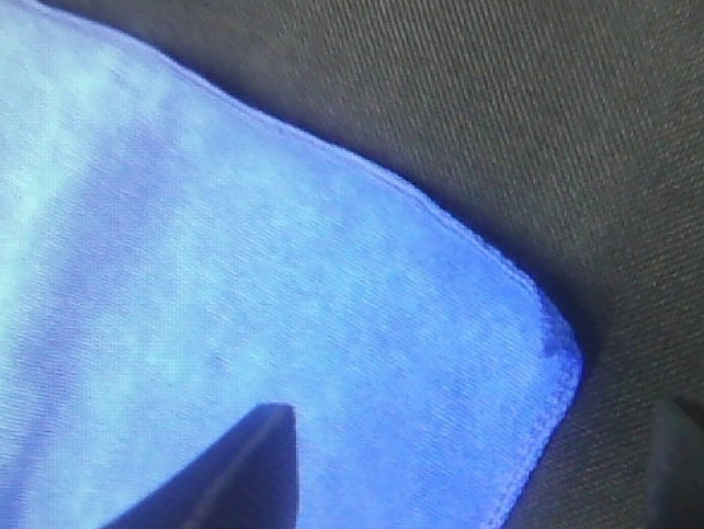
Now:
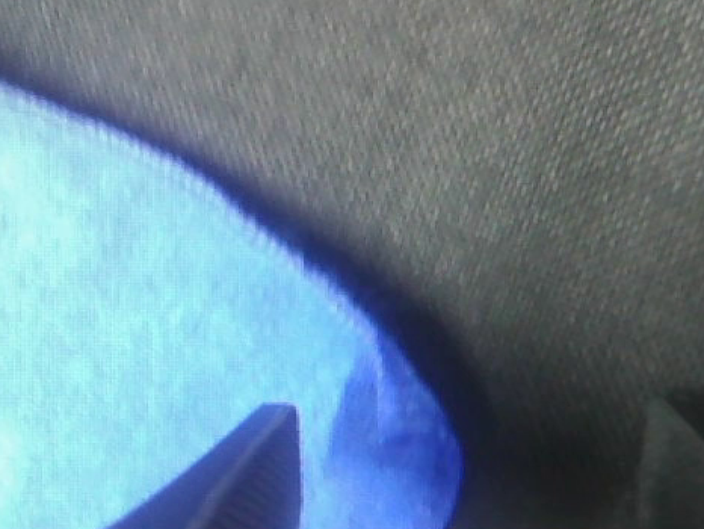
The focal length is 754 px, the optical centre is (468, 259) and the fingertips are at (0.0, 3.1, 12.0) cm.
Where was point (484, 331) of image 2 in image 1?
[596, 288]
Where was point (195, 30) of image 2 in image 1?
[404, 88]
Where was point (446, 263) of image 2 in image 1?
[571, 245]
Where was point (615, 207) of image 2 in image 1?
[685, 214]
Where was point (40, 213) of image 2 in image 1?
[290, 203]
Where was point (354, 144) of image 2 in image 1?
[510, 167]
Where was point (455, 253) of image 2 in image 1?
[578, 239]
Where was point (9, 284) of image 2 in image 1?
[264, 249]
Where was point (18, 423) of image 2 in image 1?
[263, 342]
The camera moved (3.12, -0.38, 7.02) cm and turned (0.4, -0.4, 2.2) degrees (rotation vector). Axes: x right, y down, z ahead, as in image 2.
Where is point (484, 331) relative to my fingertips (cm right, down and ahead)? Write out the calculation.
In image 1: (596, 288)
Lens distortion: small
Without the rotation = (596, 288) rotated by (-0.4, 0.4, -2.2) degrees = (603, 288)
Shift in x = 603 - 484 = 119 px
Pixels from centre = 603 - 468 = 135 px
Depth = (focal length * move right - pixels from centre * move ahead) / shift = (754 * 3.12 - 135 * 7.02) / 119 = (2352.48 - 947.7) / 119 = 1404.78 / 119 = 11.8 cm
Right of the camera = (x - centre x) * depth / focal length = (484 - 468) * 11.8 / 754 = 0.3 cm
Down from the camera = (y - centre y) * depth / focal length = (331 - 259) * 11.8 / 754 = 1.1 cm
Offset = (right, down, depth) - fingertips = (0.3, 1.1, 11.8) - (0.0, 3.1, 12.0) = (0.3, -2.0, -0.2) cm
Would the fingertips close on that exact spot? no
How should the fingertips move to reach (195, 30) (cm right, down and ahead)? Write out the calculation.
In image 1: (404, 88)
Lens distortion: small
Without the rotation = (404, 88) rotated by (-0.4, 0.4, -2.2) degrees = (403, 96)
Shift in x = 403 - 195 = 208 px
Pixels from centre = 403 - 468 = -65 px
Depth = (focal length * move right - pixels from centre * move ahead) / shift = (754 * 3.12 - (-65) * 7.02) / 208 = (2352.48 - (-456.3)) / 208 = 2808.78 / 208 = 13.5 cm
Right of the camera = (x - centre x) * depth / focal length = (195 - 468) * 13.5 / 754 = -4.9 cm
Down from the camera = (y - centre y) * depth / focal length = (30 - 259) * 13.5 / 754 = -4.1 cm
Offset = (right, down, depth) - fingertips = (-4.9, -4.1, 13.5) - (0.0, 3.1, 12.0) = (-4.9, -7.2, 1.5) cm
Would the fingertips close on that exact spot? no
